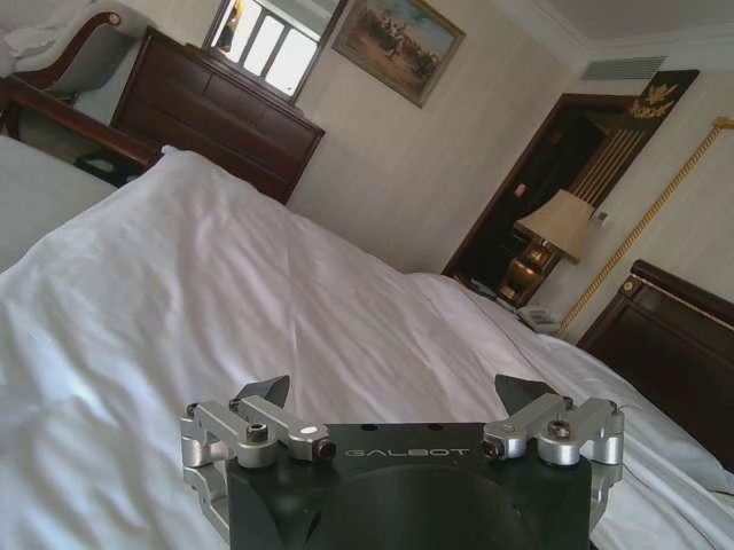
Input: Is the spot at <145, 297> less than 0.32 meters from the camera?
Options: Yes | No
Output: No
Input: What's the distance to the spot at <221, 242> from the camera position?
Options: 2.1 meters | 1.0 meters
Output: 1.0 meters
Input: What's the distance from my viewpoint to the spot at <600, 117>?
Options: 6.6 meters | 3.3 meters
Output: 3.3 meters
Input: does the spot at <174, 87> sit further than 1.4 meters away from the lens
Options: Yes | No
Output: Yes
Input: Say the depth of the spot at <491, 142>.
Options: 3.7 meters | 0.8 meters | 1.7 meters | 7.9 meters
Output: 3.7 meters
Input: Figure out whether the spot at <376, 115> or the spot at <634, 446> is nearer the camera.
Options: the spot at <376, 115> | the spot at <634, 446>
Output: the spot at <634, 446>
